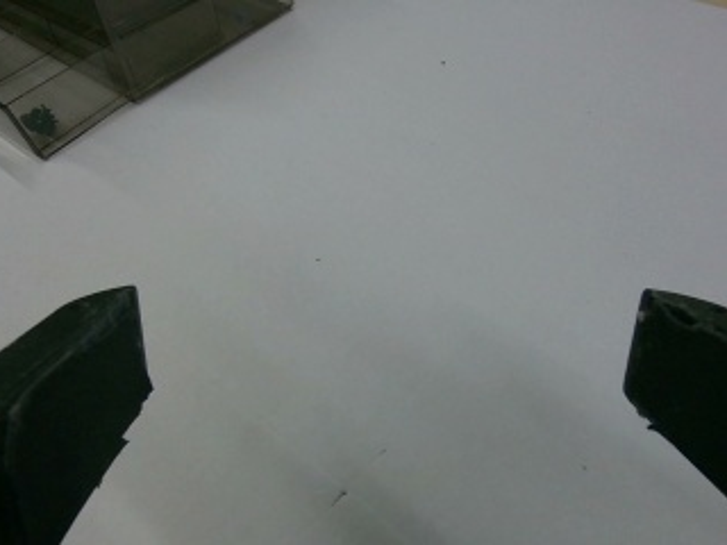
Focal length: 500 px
**Which is closer: the spot at pixel x=716, y=341, the spot at pixel x=264, y=353? Reply in plain English.**
The nearer to the camera, of the spot at pixel x=716, y=341 and the spot at pixel x=264, y=353, is the spot at pixel x=716, y=341.

**Camera distance of the spot at pixel x=185, y=432? Reply in plain English.**
From the lens, the spot at pixel x=185, y=432 is about 15.6 centimeters away.

**Could you estimate how far the spot at pixel x=530, y=23 is from the camera? Reply in plain English.**
The image puts the spot at pixel x=530, y=23 at a depth of 31.0 centimeters.

**Depth reading at the spot at pixel x=525, y=189? Reply in plain English.**
From the lens, the spot at pixel x=525, y=189 is about 22.4 centimeters away.

**Is the spot at pixel x=621, y=160 out past 50 centimeters from the camera?**
No

**What distance is the spot at pixel x=5, y=378 from the camera at? Reply in plain English.**
The spot at pixel x=5, y=378 is at a depth of 5.9 centimeters.

